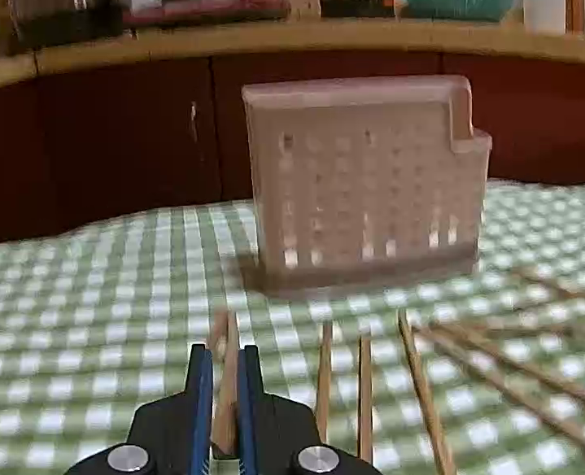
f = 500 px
Which of point column 507, row 172 and point column 281, row 89 is at the front, depth-wise?
point column 281, row 89

does point column 63, row 193 sit further than 30 in away from the lens
yes

Between point column 507, row 172 and point column 281, row 89, what's the distance (inches)?
21.1

Can you tell me whether point column 19, row 77 or point column 303, row 145 is closer to the camera?
point column 303, row 145

I need the actual distance from point column 276, row 278 to point column 181, row 464, not the on-screen one. Report lengths in inches.
11.3

Is point column 276, row 278 less than 7 in away from where the picture was taken?
no

Find the distance between point column 181, row 464 and the camera. Report lengths in inches.
3.0

